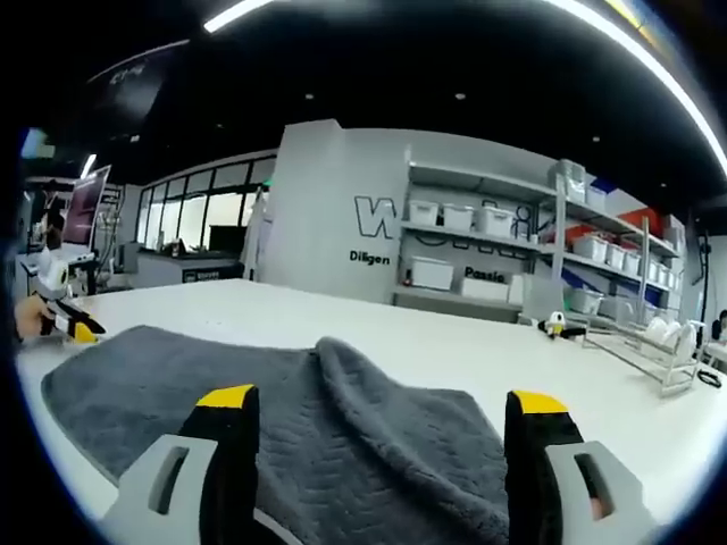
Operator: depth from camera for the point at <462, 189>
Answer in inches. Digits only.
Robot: 93.6
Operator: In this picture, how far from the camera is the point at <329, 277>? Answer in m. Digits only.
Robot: 2.745
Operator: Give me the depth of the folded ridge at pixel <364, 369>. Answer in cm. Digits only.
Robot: 30.1
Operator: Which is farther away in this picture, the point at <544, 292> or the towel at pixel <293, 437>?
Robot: point at <544, 292>
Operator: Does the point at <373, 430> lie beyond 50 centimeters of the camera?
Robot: No
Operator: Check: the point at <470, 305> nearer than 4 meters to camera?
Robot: Yes
